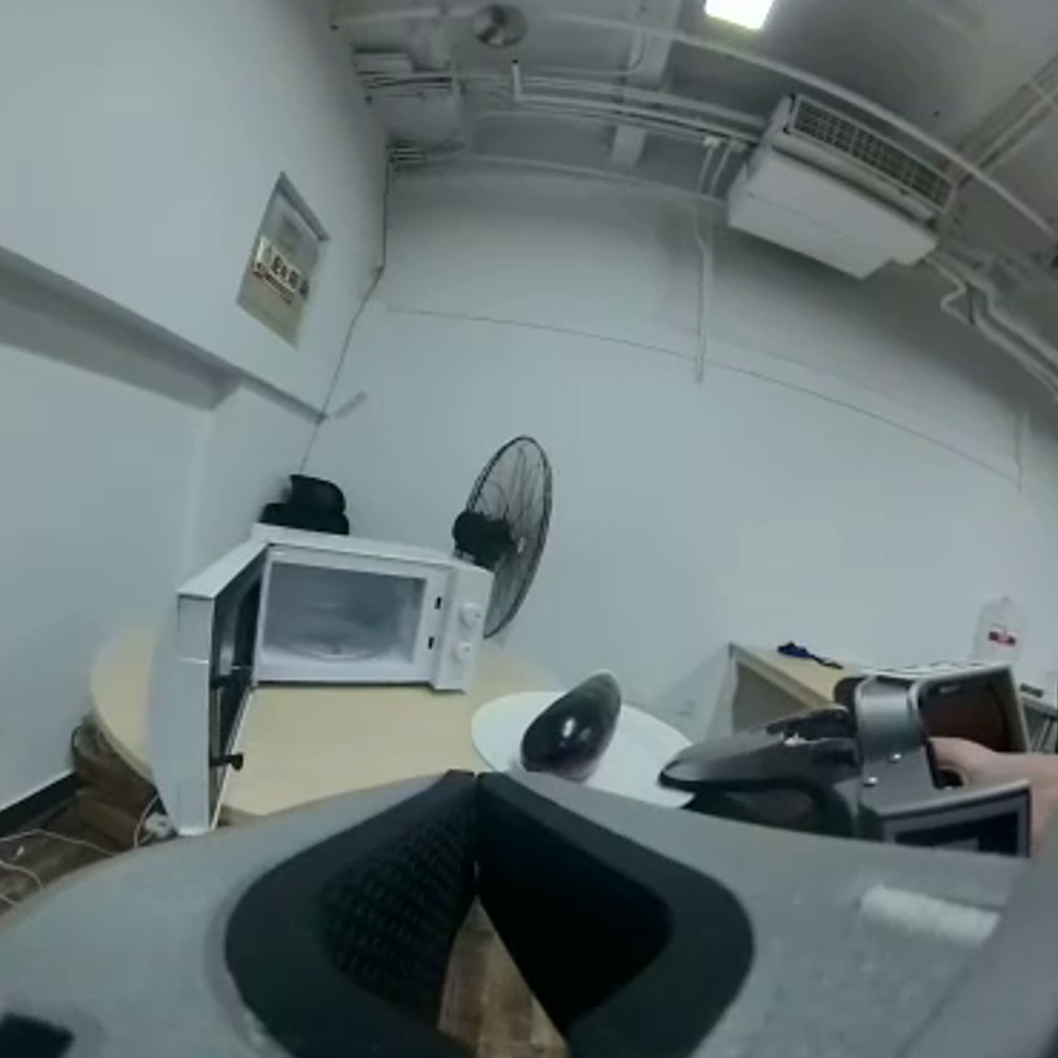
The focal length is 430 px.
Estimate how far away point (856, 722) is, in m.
0.153
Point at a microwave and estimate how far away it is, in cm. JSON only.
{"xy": [344, 616], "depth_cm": 98.6}
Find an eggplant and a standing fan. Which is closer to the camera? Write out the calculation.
Eggplant: pixel (573, 730), depth ≈ 23.0 cm
Standing fan: pixel (507, 513), depth ≈ 168.4 cm
Compare the depths: 23.0 < 168.4
Closer to the camera: eggplant
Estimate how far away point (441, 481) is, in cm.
210.2
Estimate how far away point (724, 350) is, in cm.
193.1
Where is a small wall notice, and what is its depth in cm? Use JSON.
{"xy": [287, 261], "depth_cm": 142.8}
